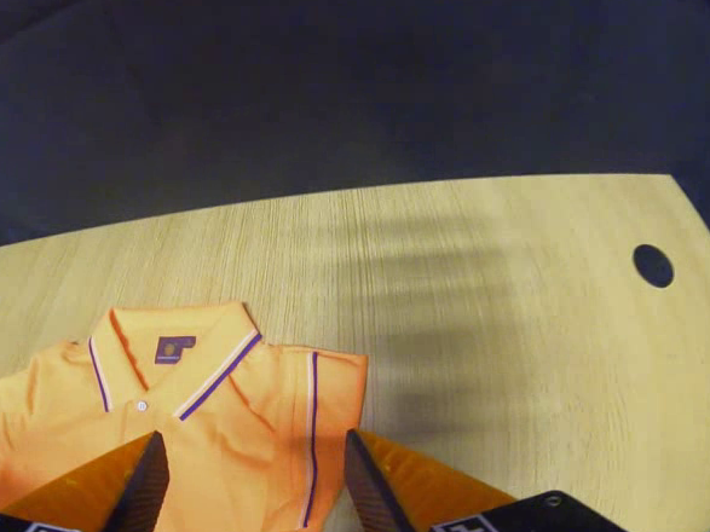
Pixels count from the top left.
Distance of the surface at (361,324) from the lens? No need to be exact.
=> approx. 31 centimeters
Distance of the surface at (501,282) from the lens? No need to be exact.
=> approx. 32 centimeters
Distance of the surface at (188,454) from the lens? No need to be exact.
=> approx. 24 centimeters
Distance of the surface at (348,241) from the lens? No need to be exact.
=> approx. 37 centimeters
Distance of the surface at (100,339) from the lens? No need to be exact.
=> approx. 31 centimeters
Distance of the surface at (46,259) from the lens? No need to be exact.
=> approx. 41 centimeters
